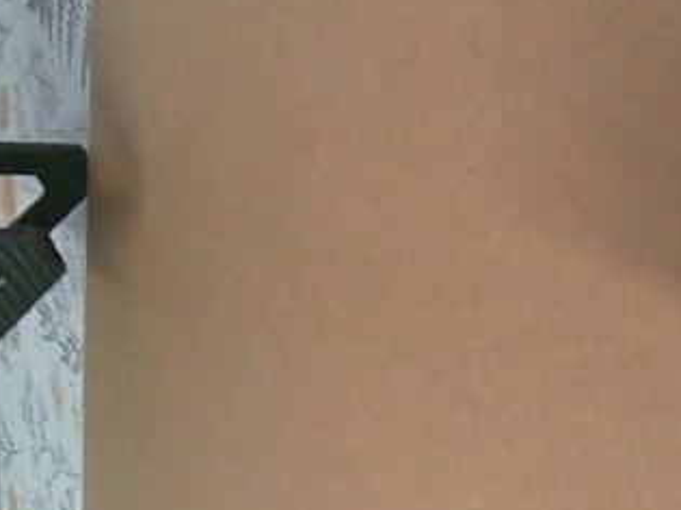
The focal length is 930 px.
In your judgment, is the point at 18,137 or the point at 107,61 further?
the point at 18,137

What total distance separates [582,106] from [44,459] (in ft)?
1.259

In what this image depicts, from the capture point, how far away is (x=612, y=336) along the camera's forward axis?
132mm

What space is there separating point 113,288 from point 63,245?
0.070 metres

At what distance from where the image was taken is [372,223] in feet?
0.629

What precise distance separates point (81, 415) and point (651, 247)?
0.316 meters

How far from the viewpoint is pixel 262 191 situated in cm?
23.7

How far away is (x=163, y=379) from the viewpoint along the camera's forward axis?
0.306 meters

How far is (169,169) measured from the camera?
0.951 feet

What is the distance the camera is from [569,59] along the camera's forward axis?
0.139 meters

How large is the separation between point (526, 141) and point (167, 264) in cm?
16.9

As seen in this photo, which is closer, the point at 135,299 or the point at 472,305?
the point at 472,305

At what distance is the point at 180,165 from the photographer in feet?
0.927

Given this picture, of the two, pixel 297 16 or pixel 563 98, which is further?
pixel 297 16

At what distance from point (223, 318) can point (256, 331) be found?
0.067 feet

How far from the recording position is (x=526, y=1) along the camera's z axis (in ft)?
0.485

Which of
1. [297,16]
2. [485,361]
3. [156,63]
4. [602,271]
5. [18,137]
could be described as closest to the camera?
[602,271]

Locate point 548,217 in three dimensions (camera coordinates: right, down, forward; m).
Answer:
(0.033, -0.006, 0.145)

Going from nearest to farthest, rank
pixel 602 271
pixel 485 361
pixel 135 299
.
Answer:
1. pixel 602 271
2. pixel 485 361
3. pixel 135 299

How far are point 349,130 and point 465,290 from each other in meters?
0.050

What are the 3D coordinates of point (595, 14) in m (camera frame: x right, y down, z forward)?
(0.037, -0.035, 0.134)

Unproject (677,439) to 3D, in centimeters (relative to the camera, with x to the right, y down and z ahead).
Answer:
(4.6, 2.6, 12.2)

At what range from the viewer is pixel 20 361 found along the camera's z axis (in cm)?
48.7
